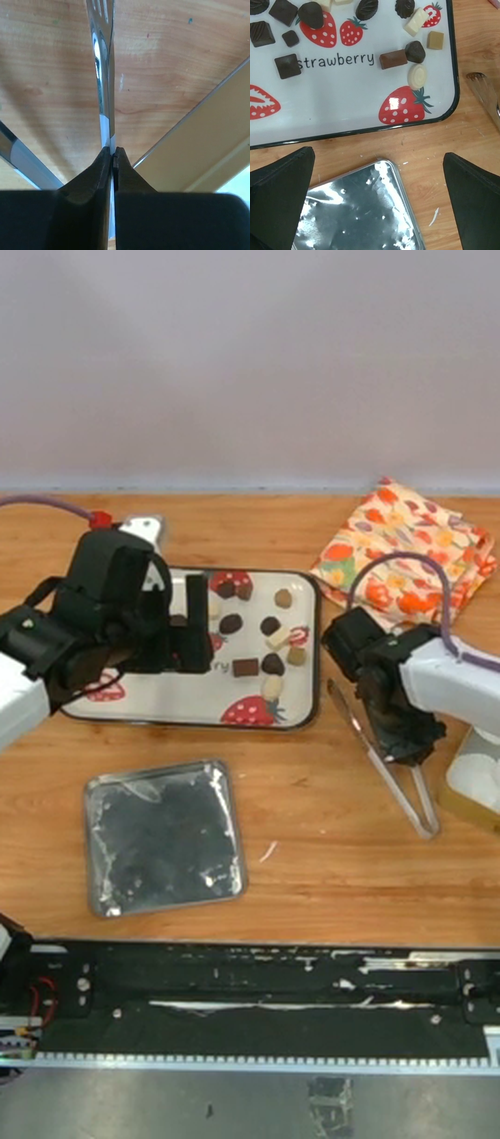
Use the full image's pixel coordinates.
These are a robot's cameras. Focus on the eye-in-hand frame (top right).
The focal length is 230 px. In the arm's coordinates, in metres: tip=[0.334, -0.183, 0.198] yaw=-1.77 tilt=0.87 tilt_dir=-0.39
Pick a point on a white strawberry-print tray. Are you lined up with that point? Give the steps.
White strawberry-print tray: pixel (326, 109)
Going straight down, the gripper lands at: (352, 137)
Gap right in the image ~ -0.038 m
Gap up in the image ~ 0.039 m
Image right, in the arm's axes = (cos(yaw), sin(yaw)) = (cos(-1.77), sin(-1.77)) = (-0.198, -0.980)
Image up, in the arm's axes = (-sin(yaw), cos(yaw)) = (0.980, -0.198)
Move = gap right * image right + gap up * image up = -0.038 * (-0.198, -0.980) + 0.039 * (0.980, -0.198) = (0.046, 0.030) m
Target = tip + move = (0.334, -0.183) + (0.046, 0.030) = (0.380, -0.153) m
Distance to move = sqrt(0.046**2 + 0.030**2) = 0.055 m
Lined up (within 0.02 m)? 0.055 >= 0.02, so no
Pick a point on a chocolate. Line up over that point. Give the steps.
Chocolate: pixel (311, 14)
Going straight down, the gripper lands at: (352, 137)
Gap right in the image ~ -0.058 m
Gap up in the image ~ 0.160 m
Image right, in the arm's axes = (cos(yaw), sin(yaw)) = (cos(-1.77), sin(-1.77)) = (-0.198, -0.980)
Image up, in the arm's axes = (-sin(yaw), cos(yaw)) = (0.980, -0.198)
Move = gap right * image right + gap up * image up = -0.058 * (-0.198, -0.980) + 0.160 * (0.980, -0.198) = (0.168, 0.025) m
Target = tip + move = (0.334, -0.183) + (0.168, 0.025) = (0.502, -0.158) m
Distance to move = sqrt(0.168**2 + 0.025**2) = 0.170 m
Lined up already (within 0.02 m)? 0.170 >= 0.02, so no
